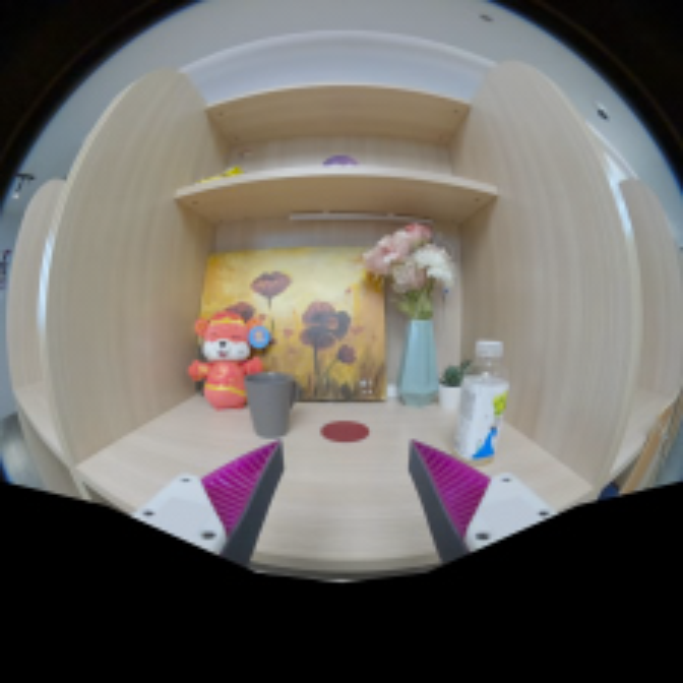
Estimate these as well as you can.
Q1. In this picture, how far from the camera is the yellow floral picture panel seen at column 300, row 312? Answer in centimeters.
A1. ~66.0 centimetres

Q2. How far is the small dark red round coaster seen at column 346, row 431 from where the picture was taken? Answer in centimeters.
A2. ~46.9 centimetres

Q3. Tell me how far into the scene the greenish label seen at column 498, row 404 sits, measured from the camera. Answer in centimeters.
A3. ~30.8 centimetres

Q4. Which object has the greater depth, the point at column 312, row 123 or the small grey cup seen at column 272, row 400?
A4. the point at column 312, row 123

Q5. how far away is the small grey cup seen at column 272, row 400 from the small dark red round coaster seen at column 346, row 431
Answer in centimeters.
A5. ~14.7 centimetres

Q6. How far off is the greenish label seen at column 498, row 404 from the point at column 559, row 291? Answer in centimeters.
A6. ~21.3 centimetres

